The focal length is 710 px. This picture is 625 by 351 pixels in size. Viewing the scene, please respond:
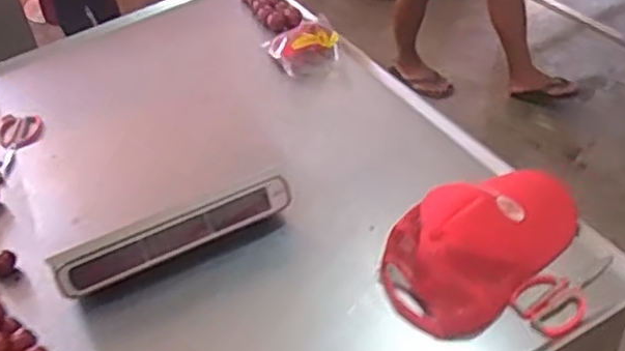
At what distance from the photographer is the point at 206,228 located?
1071 mm

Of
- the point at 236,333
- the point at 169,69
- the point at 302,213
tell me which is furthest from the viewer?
the point at 169,69

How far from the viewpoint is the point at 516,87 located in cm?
286.2

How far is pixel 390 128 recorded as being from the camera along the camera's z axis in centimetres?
135.8

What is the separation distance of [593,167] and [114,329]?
202.5 centimetres

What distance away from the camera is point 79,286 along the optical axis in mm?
998

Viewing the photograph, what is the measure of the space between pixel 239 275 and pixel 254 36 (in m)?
0.769

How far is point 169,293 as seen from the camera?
104.3 centimetres

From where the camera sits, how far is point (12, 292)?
1.106 meters

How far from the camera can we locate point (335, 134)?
1392mm

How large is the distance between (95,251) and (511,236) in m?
0.587

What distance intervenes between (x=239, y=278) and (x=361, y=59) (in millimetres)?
587

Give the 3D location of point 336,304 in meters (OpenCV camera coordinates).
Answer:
(0.032, 0.183, 1.019)

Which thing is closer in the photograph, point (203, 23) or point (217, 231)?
point (217, 231)

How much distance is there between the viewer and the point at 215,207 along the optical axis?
1.071 meters

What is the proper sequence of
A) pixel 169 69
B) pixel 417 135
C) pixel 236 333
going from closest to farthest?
pixel 236 333 → pixel 417 135 → pixel 169 69

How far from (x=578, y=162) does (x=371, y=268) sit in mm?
1782

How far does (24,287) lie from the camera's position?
1.129 meters

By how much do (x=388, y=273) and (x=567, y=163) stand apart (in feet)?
5.803

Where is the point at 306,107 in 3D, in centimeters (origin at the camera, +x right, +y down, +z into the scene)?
(-1.4, -14.2, 146.6)

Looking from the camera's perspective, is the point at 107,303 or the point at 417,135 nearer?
the point at 107,303

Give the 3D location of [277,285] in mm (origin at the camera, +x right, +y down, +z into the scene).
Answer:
(-53, 161, 1044)

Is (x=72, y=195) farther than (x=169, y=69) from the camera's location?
No
